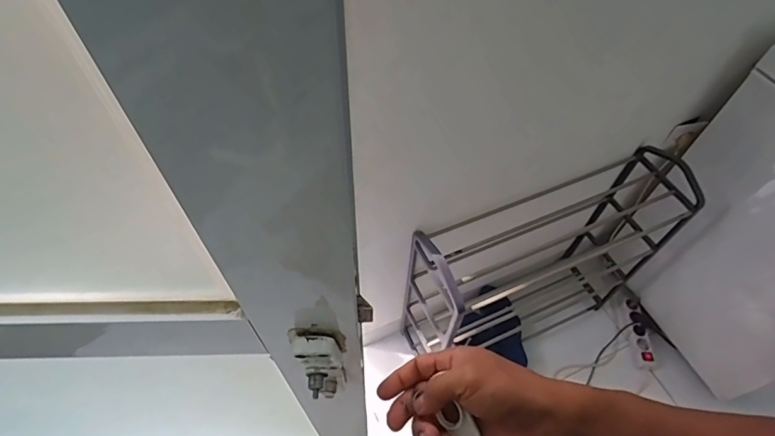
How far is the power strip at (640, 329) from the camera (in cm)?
140.1
